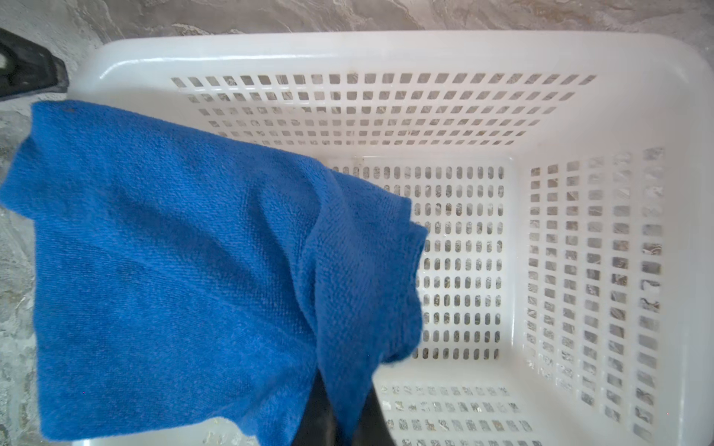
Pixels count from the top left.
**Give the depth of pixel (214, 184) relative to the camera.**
It's about 4in away.

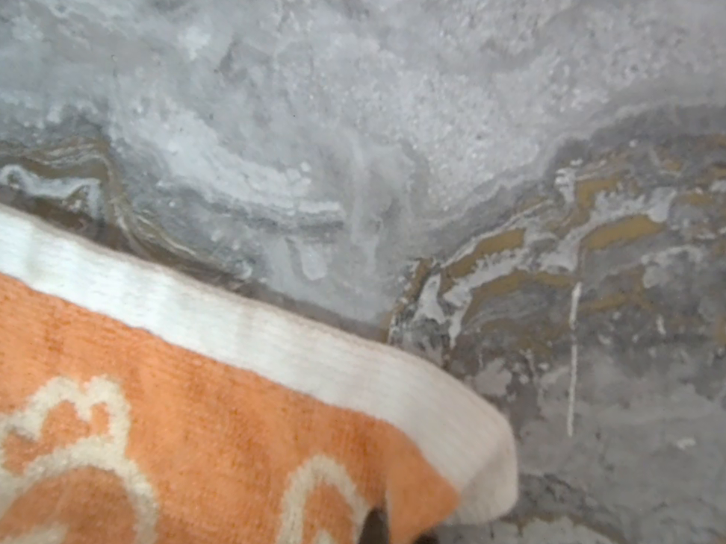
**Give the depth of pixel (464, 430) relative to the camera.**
It's about 4in away.

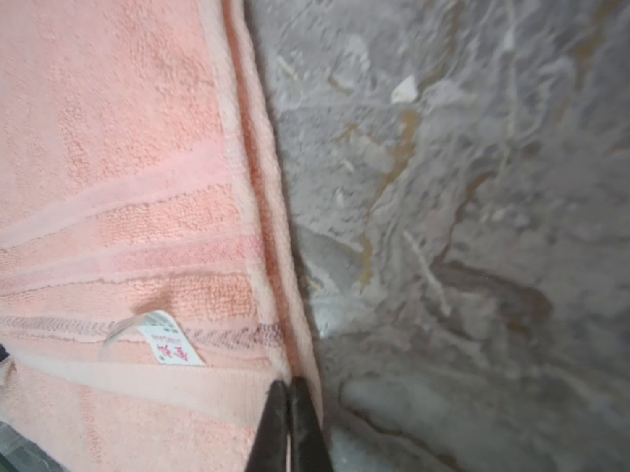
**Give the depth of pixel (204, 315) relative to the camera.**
It's about 4in away.

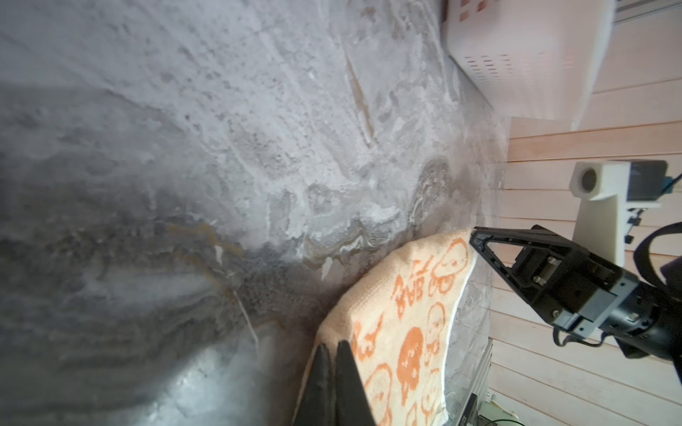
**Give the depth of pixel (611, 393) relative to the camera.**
It's about 21in away.

